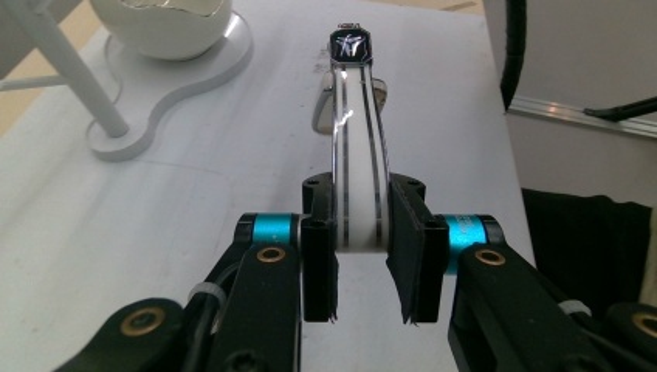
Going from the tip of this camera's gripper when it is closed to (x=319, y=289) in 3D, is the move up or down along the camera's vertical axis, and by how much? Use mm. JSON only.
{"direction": "down", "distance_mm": 17}

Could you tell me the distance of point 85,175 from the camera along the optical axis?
307 millimetres

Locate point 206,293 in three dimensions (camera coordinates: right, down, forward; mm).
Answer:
(-24, 21, 65)

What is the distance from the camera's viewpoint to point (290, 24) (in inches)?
17.39

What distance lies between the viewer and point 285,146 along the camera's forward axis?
1.096 feet

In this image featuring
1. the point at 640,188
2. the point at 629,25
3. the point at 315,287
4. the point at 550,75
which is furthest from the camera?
the point at 629,25

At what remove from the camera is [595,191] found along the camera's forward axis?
1.10 meters

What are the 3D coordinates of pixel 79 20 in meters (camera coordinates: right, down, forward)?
(-0.325, -0.216, 0.435)

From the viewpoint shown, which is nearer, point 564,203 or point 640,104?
point 564,203

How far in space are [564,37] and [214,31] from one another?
5.401 feet

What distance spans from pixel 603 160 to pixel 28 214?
1.50 metres

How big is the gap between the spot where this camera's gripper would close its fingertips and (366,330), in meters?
0.17

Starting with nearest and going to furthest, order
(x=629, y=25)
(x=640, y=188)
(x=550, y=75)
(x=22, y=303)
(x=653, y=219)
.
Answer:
(x=22, y=303) < (x=653, y=219) < (x=640, y=188) < (x=550, y=75) < (x=629, y=25)

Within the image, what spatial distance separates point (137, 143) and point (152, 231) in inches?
3.61

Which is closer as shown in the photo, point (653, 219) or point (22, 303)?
point (22, 303)

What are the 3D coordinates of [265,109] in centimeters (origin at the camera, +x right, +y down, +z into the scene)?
(-6.7, -8.2, 36.0)

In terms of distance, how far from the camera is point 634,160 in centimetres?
116.6

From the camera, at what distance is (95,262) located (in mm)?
265

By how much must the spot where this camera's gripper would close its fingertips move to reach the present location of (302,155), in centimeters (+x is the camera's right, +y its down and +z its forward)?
(-3.5, -3.7, 21.5)

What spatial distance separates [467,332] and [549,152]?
133.7 cm

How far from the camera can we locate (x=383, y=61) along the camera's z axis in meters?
0.41

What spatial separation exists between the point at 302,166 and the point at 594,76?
1.53m

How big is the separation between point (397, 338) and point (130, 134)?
297mm

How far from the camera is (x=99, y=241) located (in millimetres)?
275

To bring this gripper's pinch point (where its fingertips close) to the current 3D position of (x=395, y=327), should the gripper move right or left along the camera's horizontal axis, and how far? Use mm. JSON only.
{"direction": "right", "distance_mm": 40}

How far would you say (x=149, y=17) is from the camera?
305mm

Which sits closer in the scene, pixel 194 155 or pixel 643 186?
pixel 194 155
